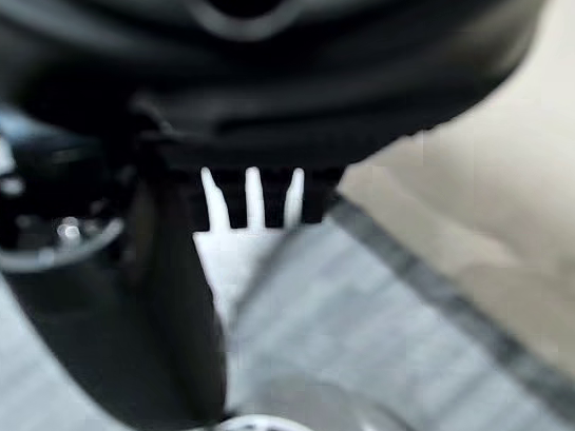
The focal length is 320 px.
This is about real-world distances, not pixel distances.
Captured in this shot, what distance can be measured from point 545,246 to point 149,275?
11.86 inches

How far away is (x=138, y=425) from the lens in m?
0.09

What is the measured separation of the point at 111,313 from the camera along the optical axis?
6.5cm

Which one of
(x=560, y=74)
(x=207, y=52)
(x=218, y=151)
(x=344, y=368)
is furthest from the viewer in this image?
(x=344, y=368)

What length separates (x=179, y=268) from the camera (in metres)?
0.08

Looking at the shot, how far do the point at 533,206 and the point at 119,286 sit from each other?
0.28 m

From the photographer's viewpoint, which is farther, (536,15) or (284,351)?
(284,351)

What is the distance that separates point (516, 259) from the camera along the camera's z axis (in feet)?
0.99

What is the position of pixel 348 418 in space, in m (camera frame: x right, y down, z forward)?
(0.046, 0.153, 0.236)

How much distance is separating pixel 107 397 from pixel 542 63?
0.32m

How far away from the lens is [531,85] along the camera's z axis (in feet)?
0.78

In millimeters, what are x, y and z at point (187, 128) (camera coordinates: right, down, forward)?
(-20, -17, 63)

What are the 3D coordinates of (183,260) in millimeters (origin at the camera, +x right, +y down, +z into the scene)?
(-26, 11, 78)

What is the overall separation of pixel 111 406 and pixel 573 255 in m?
0.30

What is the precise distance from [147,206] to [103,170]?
0.01 m

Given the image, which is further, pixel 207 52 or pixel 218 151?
pixel 218 151

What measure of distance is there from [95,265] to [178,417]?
61mm

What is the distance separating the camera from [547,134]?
22.9cm

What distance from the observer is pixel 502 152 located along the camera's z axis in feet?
0.82

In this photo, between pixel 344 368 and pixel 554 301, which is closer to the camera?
pixel 554 301

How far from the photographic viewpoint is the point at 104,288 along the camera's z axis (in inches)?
2.43

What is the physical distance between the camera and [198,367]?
8.9 cm

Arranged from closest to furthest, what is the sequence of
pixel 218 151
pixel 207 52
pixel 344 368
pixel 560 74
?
pixel 207 52, pixel 218 151, pixel 560 74, pixel 344 368
